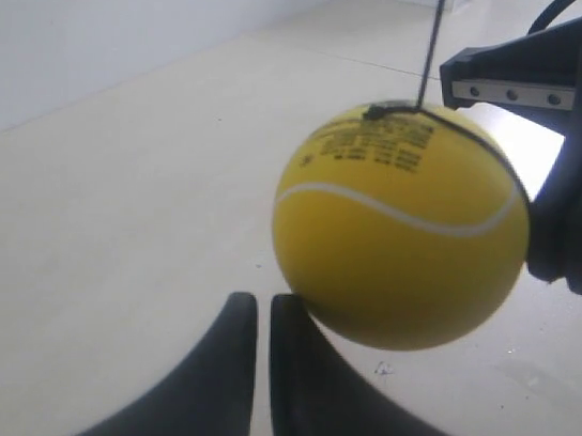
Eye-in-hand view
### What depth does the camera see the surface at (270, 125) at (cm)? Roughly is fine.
59 cm

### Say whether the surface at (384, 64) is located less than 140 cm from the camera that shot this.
yes

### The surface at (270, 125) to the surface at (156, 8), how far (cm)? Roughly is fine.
23 cm

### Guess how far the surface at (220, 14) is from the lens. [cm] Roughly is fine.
77 cm

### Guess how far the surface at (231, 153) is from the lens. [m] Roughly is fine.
0.54 m

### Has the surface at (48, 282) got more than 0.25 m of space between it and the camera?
yes

